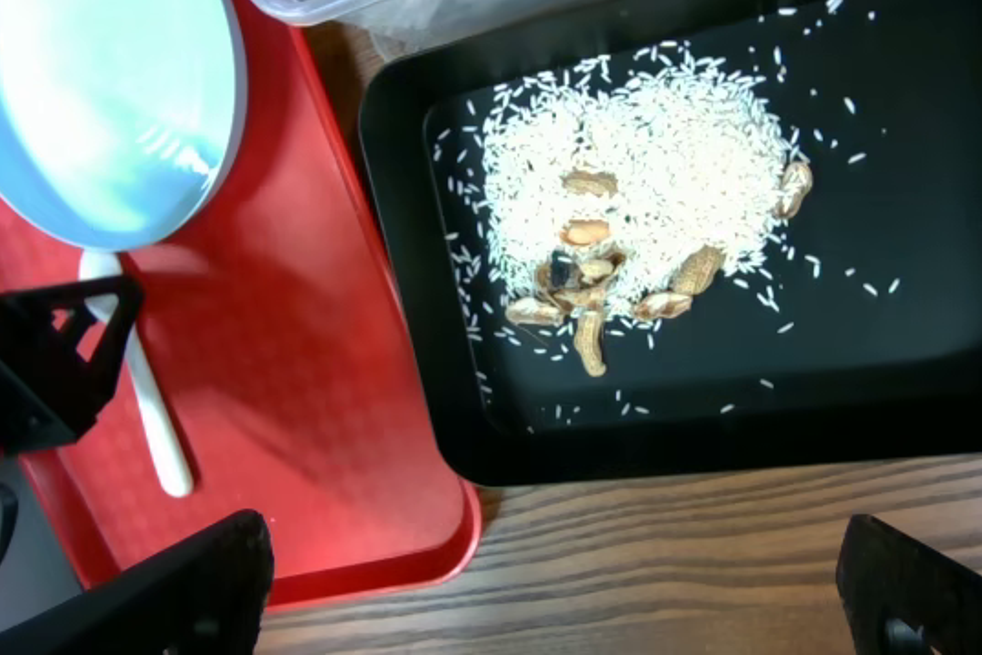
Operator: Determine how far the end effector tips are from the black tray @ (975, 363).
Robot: The gap is 0.232 metres.
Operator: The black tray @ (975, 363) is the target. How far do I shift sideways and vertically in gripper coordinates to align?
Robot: The gripper should go 0.175 metres to the right and 0.045 metres down.
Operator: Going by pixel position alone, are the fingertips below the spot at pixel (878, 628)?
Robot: No.
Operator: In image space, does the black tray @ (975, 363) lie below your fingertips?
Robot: No.
